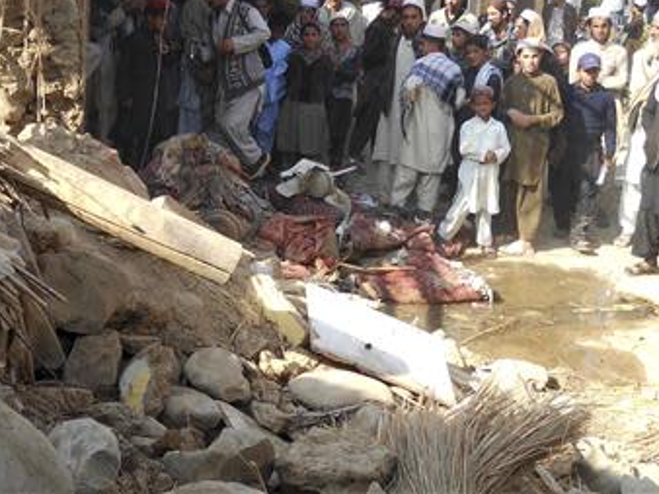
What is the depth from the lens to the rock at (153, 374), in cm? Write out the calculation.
Edges: (170, 346), (132, 412)
Real span across the line of sight ≈ 29.0 cm
Span in the image = sqrt((170 - 132)^2 + (412 - 346)^2) = 76 px
Focal length ≈ 1160 px
Distance = focal length * real span / span in the image = 1160 * 29.0 / 76 = 442.6 cm
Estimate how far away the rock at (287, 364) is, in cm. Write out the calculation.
Edges: (256, 364), (318, 362)
Real span across the line of sight ≈ 27.5 cm
Span in the image = sqrt((318 - 256)^2 + (364 - 362)^2) = 62 px
Distance = focal length * real span / span in the image = 1160 * 27.5 / 62 = 514.5 cm
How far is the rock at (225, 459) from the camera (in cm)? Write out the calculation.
Edges: (163, 456), (275, 458)
Real span across the line of sight ≈ 37.1 cm
Span in the image = sqrt((275 - 163)^2 + (458 - 456)^2) = 112 px
Distance = focal length * real span / span in the image = 1160 * 37.1 / 112 = 384.2 cm
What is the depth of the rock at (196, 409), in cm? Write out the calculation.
Edges: (163, 407), (223, 417)
Real span across the line of sight ≈ 22.8 cm
Span in the image = sqrt((223 - 163)^2 + (417 - 407)^2) = 61 px
Distance = focal length * real span / span in the image = 1160 * 22.8 / 61 = 433.6 cm
